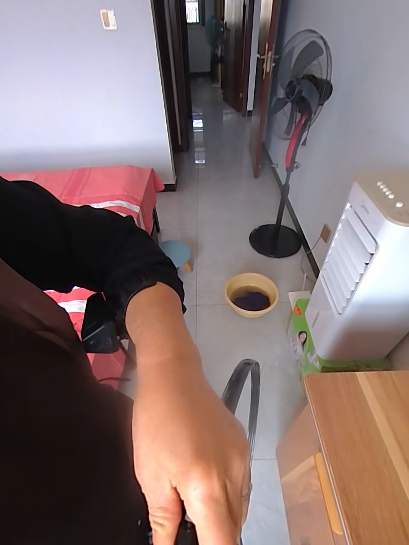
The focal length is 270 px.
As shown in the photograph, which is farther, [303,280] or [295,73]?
[303,280]

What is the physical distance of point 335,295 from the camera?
0.926m

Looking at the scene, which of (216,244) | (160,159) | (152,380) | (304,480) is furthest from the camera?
(160,159)

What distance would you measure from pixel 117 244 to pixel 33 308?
0.351 feet

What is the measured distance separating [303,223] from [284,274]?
476 mm

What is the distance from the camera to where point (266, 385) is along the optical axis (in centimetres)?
129.5

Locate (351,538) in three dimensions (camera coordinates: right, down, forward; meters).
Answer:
(0.229, 0.416, 0.419)

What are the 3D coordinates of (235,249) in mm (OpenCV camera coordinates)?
(228, -169, 1986)

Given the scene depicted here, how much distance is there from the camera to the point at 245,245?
6.547 ft

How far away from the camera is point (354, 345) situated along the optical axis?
1105mm

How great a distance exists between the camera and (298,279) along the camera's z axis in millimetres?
1705

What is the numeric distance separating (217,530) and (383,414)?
55.8 centimetres

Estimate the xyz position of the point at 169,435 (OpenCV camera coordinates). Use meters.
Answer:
(-0.021, 0.097, 0.159)

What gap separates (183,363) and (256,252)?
70.23 inches

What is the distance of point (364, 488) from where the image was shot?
45.9cm

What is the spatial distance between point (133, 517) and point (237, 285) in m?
1.410

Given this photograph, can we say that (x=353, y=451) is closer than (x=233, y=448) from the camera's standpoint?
No

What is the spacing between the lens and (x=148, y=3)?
154.1 cm

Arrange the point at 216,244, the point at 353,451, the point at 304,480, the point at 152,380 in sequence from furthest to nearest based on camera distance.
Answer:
the point at 216,244 > the point at 304,480 > the point at 353,451 > the point at 152,380

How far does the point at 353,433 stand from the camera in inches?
20.45

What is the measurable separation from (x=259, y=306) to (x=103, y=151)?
199.4cm

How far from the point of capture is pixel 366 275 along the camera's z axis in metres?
0.751

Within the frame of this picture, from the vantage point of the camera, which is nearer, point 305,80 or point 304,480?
point 304,480
